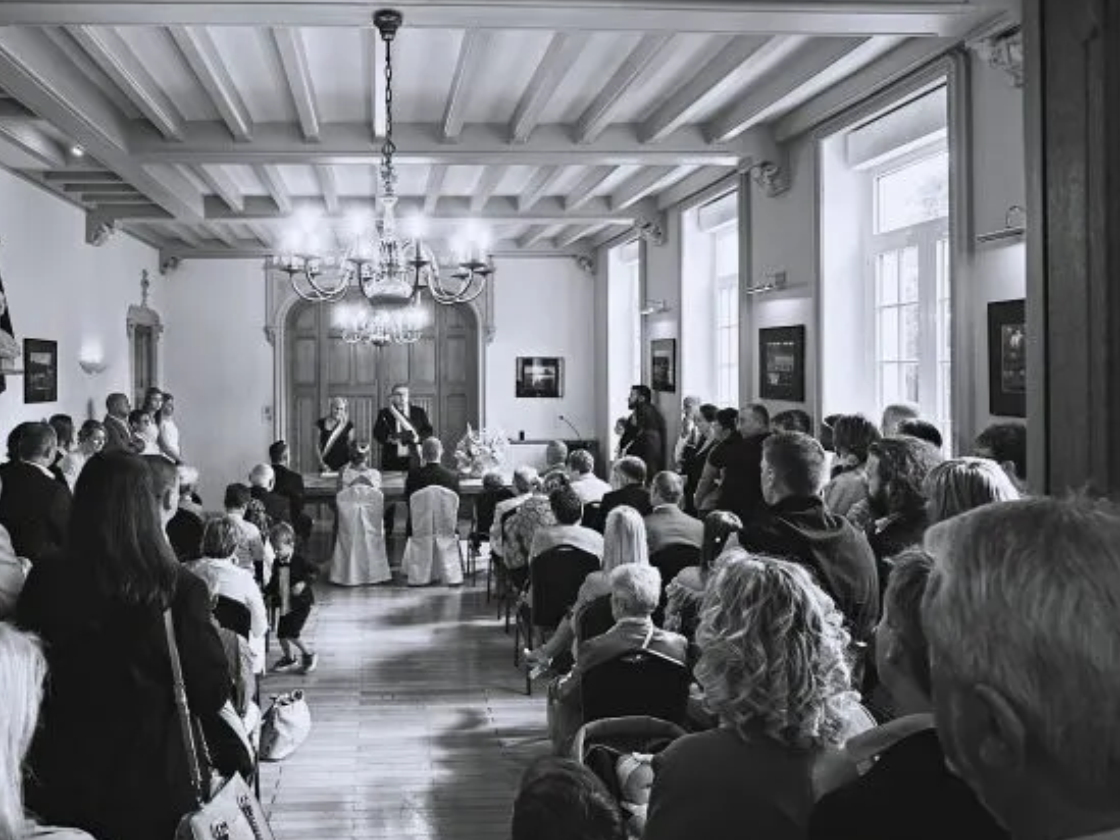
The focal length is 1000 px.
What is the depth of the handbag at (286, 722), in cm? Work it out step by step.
Edges: (291, 691), (282, 761)
True size ≈ 29.0 cm
Size in pixels = sqrt((291 - 282)^2 + (761 - 691)^2) = 71 px
Depth = focal length * true size / size in pixels = 1000 * 29.0 / 71 = 408.5 cm
